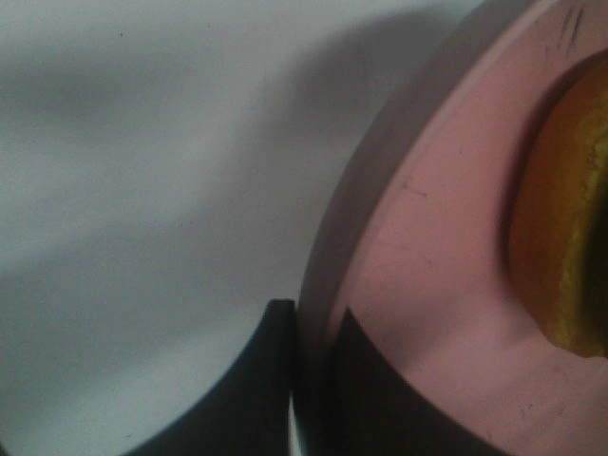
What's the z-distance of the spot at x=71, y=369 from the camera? 7.1 inches.
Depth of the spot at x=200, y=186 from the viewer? Depth: 7.0 inches.
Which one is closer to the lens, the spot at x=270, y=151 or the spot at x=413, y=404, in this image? The spot at x=413, y=404 is nearer the lens.
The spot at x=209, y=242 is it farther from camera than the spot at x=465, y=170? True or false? true
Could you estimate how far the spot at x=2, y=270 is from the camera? The spot at x=2, y=270 sits about 6.1 inches away.
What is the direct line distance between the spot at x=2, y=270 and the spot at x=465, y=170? About 5.8 inches apart.
